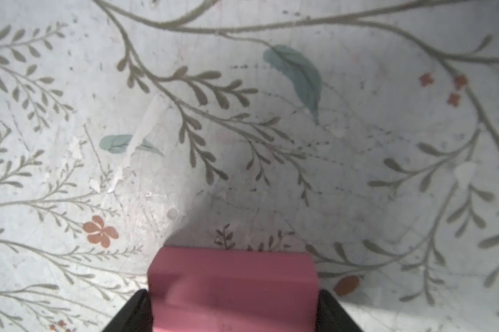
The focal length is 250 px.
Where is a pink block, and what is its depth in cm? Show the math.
Position in the image: (224, 296)
Edge pixels: (149, 292), (316, 300)
Size in pixels = sqrt((316 - 149)^2 + (300 - 292)^2) = 167 px
Actual size: about 5.8 cm
Depth = focal length * actual size / size in pixels = 250 * 5.8 / 167 = 8.7 cm
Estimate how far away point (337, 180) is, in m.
0.090
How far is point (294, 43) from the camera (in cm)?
8.0
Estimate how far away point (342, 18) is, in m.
0.077
